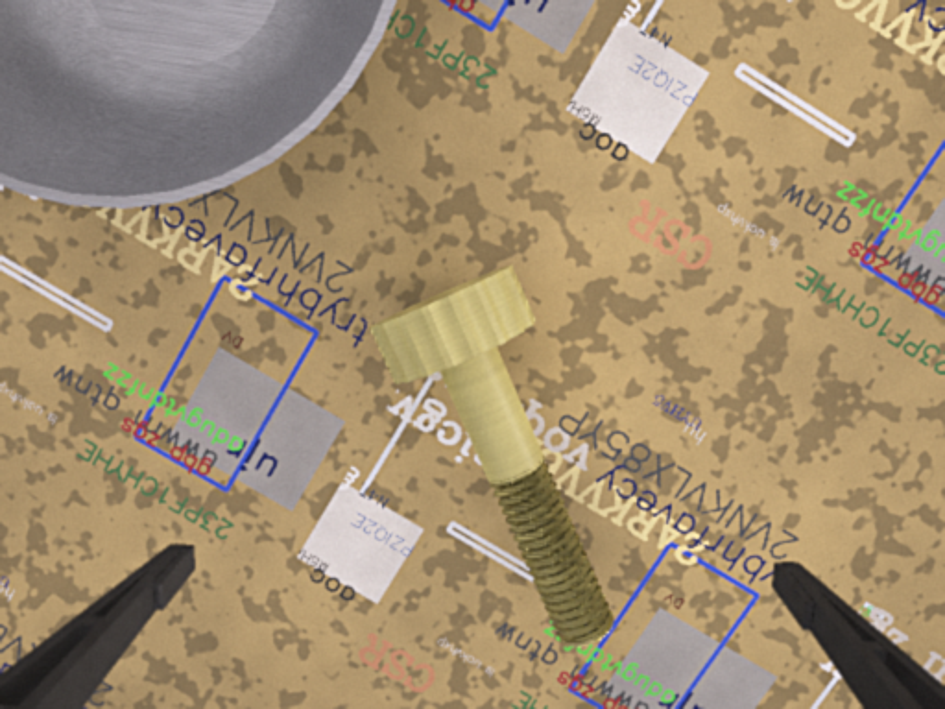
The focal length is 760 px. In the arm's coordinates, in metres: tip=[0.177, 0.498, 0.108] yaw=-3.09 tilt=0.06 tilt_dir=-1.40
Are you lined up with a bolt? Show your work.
Bolt: pixel (501, 434)
Going straight down, the gripper lands at: (487, 436)
Error right in the image ~ 0.004 m
Error up in the image ~ 0.001 m
Image right, in the arm's axes = (cos(yaw), sin(yaw)) = (cos(-3.09), sin(-3.09)) = (-0.999, -0.052)
Image up, in the arm's axes = (-sin(yaw), cos(yaw)) = (0.052, -0.999)
Move = error right * image right + error up * image up = 0.004 * (-0.999, -0.052) + 0.001 * (0.052, -0.999) = (-0.004, -0.001) m
New position = tip + move = (0.177, 0.498) + (-0.004, -0.001) = (0.173, 0.497) m
Distance to move = sqrt((-0.004)**2 + (-0.001)**2) = 0.004 m
Lined up (within 0.02 m)? 0.004 < 0.02, so yes
